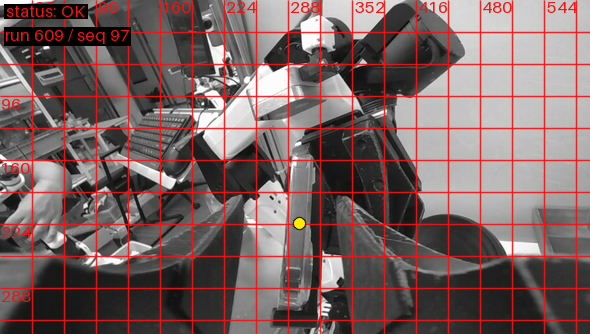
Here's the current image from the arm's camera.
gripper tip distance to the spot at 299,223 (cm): 1
